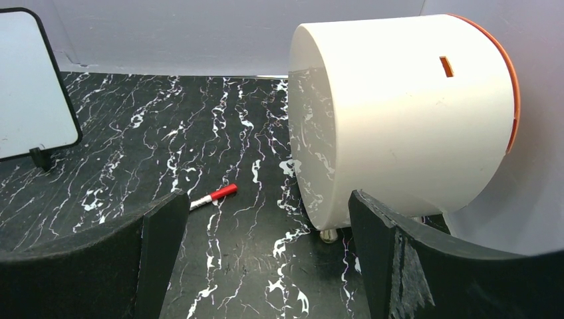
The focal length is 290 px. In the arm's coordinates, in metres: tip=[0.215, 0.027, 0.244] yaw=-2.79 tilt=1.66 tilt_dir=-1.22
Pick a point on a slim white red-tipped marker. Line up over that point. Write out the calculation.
Slim white red-tipped marker: pixel (229, 189)
Where the gripper would land: below the image
Error right in the image ≈ -0.065 m
Error up in the image ≈ 0.191 m
Image right, in the arm's axes = (cos(yaw), sin(yaw)) = (cos(-2.79), sin(-2.79)) = (-0.939, -0.344)
Image up, in the arm's axes = (-sin(yaw), cos(yaw)) = (0.344, -0.939)
Move = error right × image right + error up × image up = -0.065 × (-0.939, -0.344) + 0.191 × (0.344, -0.939) = (0.127, -0.157) m
Goal = tip + move = (0.215, 0.027) + (0.127, -0.157) = (0.342, -0.130) m
Distance to move = √(0.127² + (-0.157)²) = 0.202 m
Lined up before the move (within 0.02 m)? 0.202 ≥ 0.02, so no
